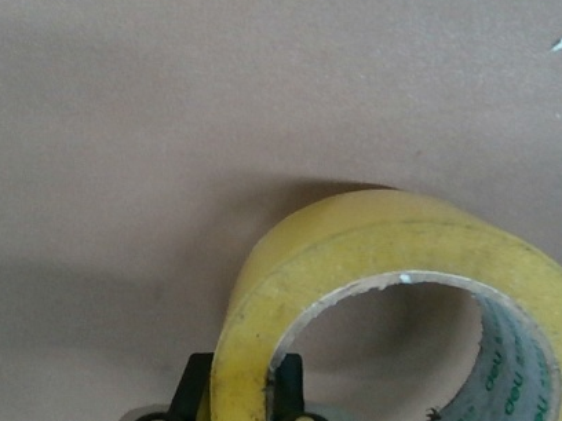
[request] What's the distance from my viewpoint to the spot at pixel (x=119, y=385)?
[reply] 0.20 meters.
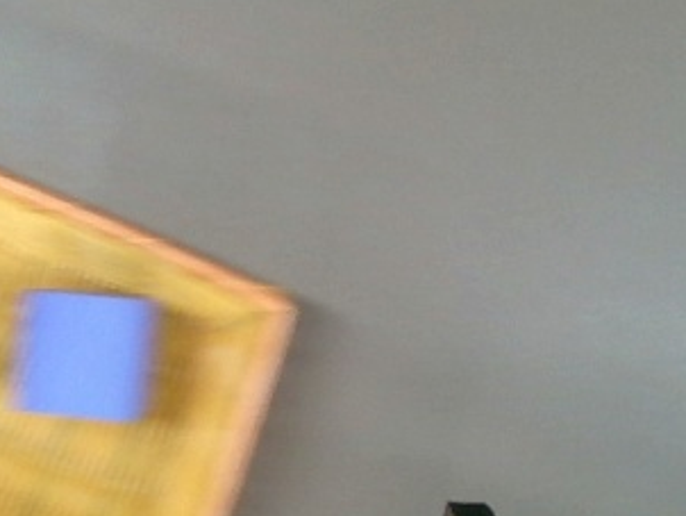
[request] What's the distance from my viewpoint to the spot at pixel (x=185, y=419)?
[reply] 0.48 meters.
